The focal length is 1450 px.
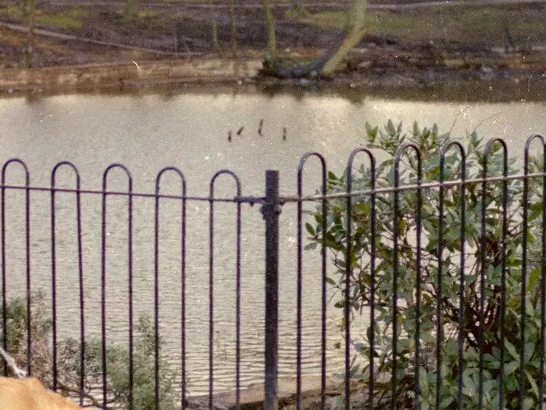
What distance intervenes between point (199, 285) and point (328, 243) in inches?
190

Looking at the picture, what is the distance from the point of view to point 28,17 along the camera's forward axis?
36980 millimetres

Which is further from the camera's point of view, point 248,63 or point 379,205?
point 248,63

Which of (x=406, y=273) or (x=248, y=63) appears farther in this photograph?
(x=248, y=63)

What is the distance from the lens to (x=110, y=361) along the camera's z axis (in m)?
6.26

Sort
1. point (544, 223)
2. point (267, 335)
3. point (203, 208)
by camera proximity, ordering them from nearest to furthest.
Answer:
point (267, 335)
point (544, 223)
point (203, 208)

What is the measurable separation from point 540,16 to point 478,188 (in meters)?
45.4

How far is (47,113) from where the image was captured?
2507cm

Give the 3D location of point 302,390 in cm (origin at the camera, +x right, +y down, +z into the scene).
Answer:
(15, 94, 738)

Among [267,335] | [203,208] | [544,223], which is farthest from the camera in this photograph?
[203,208]

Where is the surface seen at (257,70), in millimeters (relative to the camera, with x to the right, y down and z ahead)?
(-389, -3265, 35189)

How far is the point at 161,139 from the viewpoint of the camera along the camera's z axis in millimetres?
21192

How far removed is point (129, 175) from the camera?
5594 mm

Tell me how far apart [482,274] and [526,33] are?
42213mm

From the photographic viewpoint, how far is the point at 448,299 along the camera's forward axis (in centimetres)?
652

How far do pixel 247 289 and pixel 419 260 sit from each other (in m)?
4.81

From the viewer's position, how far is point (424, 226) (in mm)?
6544

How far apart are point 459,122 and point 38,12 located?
20339 mm

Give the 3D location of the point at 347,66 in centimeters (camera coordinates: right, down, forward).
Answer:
(189, -354, 3727)

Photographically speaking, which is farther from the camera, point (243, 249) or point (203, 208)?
point (203, 208)

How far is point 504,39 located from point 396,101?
16.8m

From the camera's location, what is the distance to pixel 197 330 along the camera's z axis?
9305 millimetres

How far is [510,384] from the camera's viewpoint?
6474mm
